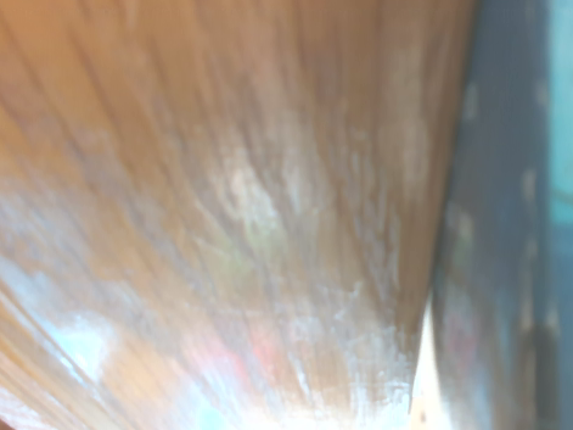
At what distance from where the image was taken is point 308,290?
0.336 feet

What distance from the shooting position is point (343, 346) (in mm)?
119

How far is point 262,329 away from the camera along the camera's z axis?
4.49 inches

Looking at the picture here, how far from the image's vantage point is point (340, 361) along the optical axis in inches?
4.91
